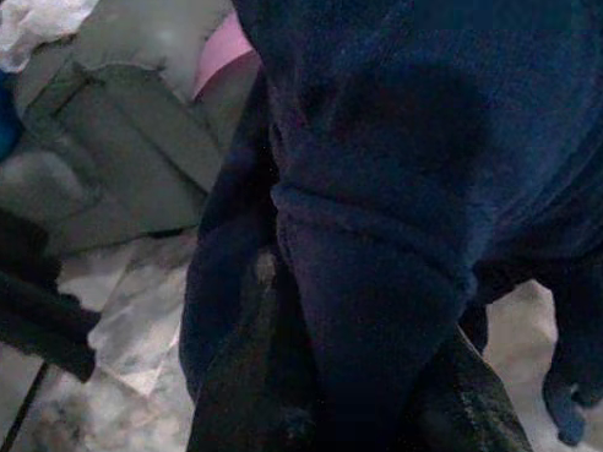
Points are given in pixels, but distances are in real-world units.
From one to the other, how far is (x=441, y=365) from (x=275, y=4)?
0.06 metres

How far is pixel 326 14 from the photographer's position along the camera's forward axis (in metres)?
0.07

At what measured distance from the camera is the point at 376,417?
59mm

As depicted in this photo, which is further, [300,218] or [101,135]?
[101,135]

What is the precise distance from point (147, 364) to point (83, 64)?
2.042 feet

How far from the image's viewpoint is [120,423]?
3.291 ft

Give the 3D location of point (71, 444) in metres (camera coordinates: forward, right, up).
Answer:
(1.027, -0.489, -0.464)

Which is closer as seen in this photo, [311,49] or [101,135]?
[311,49]

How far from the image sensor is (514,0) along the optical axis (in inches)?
2.56

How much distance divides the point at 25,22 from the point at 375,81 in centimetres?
103.7

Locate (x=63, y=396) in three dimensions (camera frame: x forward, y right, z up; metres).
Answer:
(1.128, -0.555, -0.396)

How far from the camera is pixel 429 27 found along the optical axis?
0.06 metres

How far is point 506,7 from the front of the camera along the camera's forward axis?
0.212 feet

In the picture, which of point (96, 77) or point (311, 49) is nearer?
point (311, 49)

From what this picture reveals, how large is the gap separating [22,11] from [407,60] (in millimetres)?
1052

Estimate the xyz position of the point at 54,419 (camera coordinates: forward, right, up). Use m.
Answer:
(1.093, -0.559, -0.438)

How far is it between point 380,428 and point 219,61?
2.698ft

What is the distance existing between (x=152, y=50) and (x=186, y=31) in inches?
3.12

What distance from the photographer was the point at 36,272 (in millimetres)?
850

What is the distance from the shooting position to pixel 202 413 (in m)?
0.06

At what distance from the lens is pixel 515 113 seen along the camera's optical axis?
0.06 meters
